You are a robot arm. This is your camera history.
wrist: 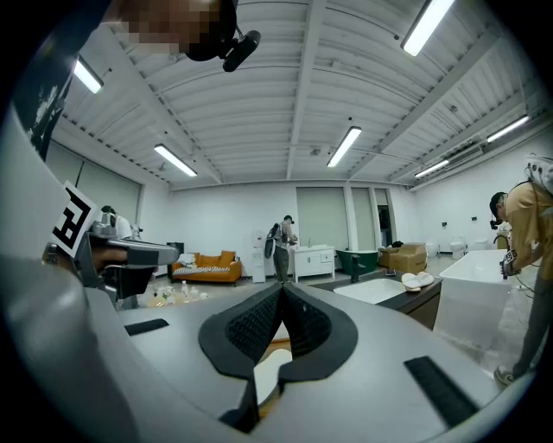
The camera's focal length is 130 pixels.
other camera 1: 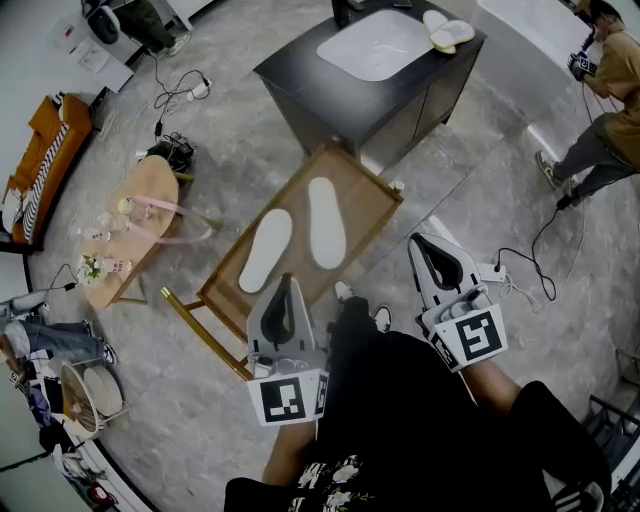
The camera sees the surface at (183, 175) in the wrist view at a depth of 3.00m.
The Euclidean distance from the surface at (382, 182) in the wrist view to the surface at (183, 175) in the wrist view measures 6.17m.
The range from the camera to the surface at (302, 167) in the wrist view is 3.22m.
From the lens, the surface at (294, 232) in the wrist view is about 3.44m away.
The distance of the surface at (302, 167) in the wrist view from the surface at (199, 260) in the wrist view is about 3.65m.
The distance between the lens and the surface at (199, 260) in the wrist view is 3.02m.
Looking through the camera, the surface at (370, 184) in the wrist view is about 3.75m away.
